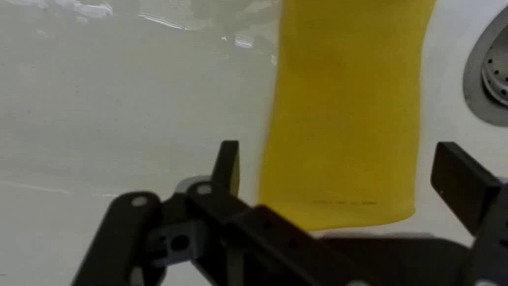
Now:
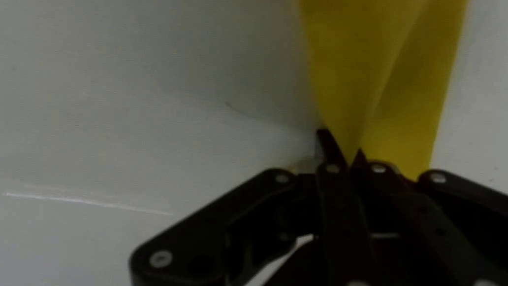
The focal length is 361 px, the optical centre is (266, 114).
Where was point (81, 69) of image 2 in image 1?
[177, 128]
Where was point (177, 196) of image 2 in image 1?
hidden
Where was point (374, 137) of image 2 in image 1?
[359, 167]
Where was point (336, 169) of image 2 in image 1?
on the gripper
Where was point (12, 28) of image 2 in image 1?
[144, 108]
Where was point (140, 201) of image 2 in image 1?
hidden
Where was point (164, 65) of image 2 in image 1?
[224, 125]
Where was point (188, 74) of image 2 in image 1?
[238, 129]
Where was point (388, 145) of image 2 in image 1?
[369, 172]
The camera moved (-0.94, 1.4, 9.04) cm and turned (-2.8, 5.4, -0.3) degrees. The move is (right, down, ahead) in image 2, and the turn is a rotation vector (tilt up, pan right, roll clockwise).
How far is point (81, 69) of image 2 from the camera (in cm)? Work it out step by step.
Match in image 1: (177, 128)
Lens distortion: small
Corrected for the turn = (177, 128) rotated by (2.8, -5.4, 0.3) degrees = (140, 110)
Parallax in x = 140 - 81 = 59 px
Pixels from centre = 140 - 266 = -126 px
Depth = (focal length * move right - pixels from centre * move ahead) / parallax = (361 * (-0.94) - (-126) * 9.04) / 59 = (-339.34 - (-1139.04)) / 59 = 799.7 / 59 = 13.6 cm
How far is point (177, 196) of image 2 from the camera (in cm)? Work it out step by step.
Match in image 1: hidden, so can't triangulate
Depth by eye ~ 17.0 cm
